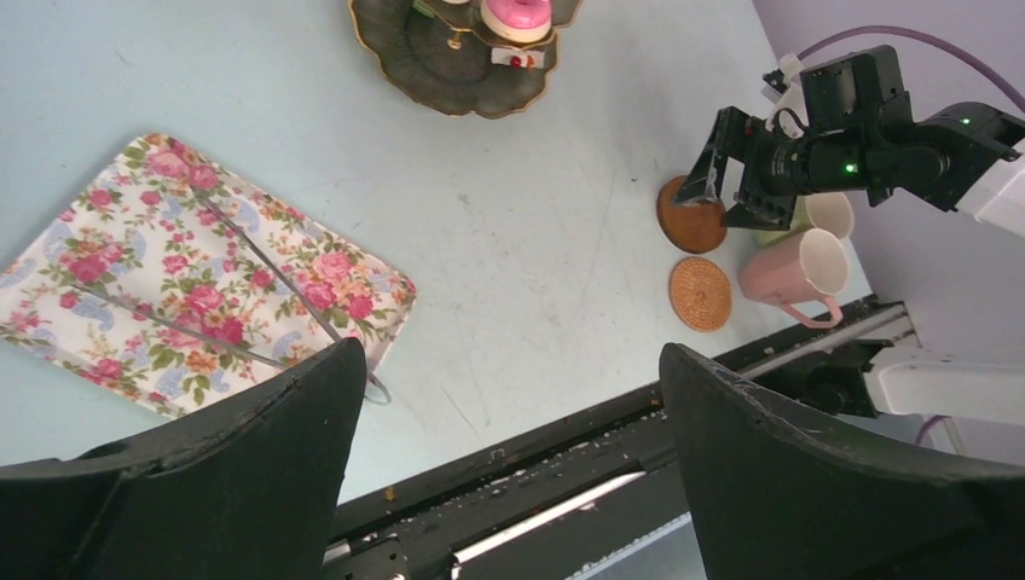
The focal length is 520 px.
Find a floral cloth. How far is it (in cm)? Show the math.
Pixel: (181, 277)
Edges: (153, 411), (258, 188)
Apparent span = sqrt((258 - 153)^2 + (411 - 188)^2) = 246 px
Real span ≈ 22.0 cm
Depth = focal length * real span / apparent span = 520 * 22.0 / 246 = 46.5 cm
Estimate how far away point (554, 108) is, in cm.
66.3
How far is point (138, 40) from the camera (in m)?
0.504
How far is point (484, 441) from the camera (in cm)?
53.4
